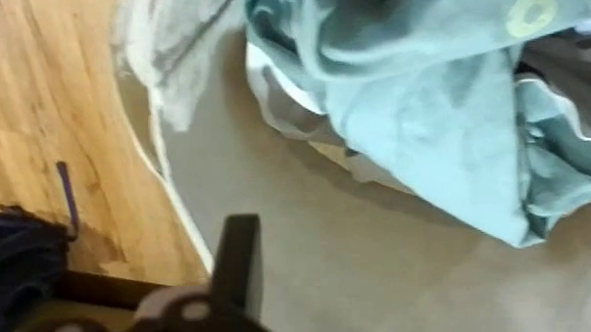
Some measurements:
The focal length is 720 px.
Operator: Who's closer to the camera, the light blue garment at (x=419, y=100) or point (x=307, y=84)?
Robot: the light blue garment at (x=419, y=100)
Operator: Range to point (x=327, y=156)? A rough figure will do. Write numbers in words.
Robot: sixty-six centimetres
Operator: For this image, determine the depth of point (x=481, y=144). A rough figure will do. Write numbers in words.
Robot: forty-two centimetres
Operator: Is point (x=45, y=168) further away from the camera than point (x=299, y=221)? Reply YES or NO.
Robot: YES
